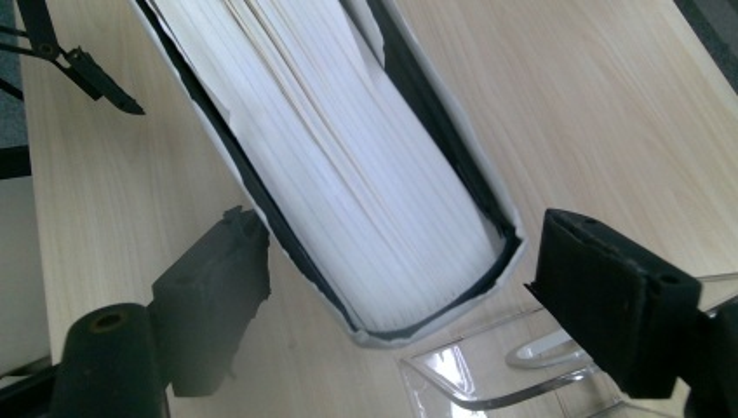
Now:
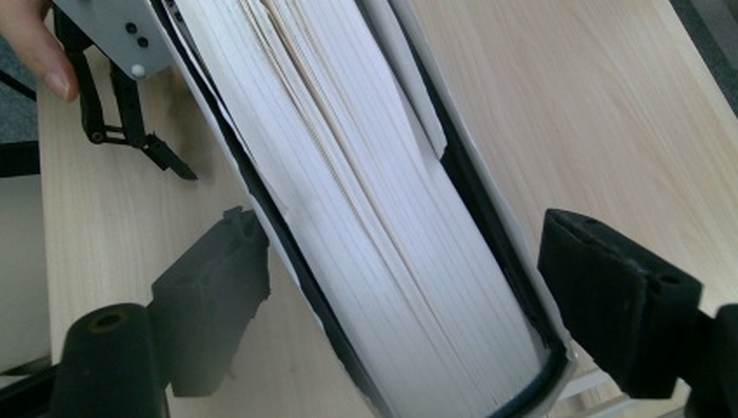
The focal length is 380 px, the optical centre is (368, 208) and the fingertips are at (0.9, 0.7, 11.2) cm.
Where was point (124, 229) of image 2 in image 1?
[118, 225]
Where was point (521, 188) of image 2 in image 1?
[510, 155]
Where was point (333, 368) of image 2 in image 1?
[332, 341]
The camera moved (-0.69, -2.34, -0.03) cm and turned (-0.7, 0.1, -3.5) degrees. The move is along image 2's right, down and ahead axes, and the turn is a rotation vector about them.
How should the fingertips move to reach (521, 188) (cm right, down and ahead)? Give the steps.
Match in image 1: (510, 155)
Lens distortion: small
Without the rotation = (510, 155) rotated by (0.7, -0.1, 3.5) degrees = (513, 159)
Disparity in y = 159 - 188 = -29 px
Pixels from centre = 159 - 208 = -49 px
Depth = (focal length * move down - pixels from centre * move ahead) / disparity = (380 * (-2.34) - (-49) * (-0.03)) / (-29) = (-889.2 - 1.47) / (-29) = -890.67 / (-29) = 30.7 cm
Right of the camera = (x - centre x) * depth / focal length = (521 - 368) * 30.7 / 380 = 12.4 cm
Down from the camera = (y - centre y) * depth / focal length = (188 - 208) * 30.7 / 380 = -1.6 cm
Offset = (right, down, depth) - fingertips = (12.4, -1.6, 30.7) - (0.9, 0.7, 11.2) = (11.5, -2.3, 19.5) cm
Between the fingers? no
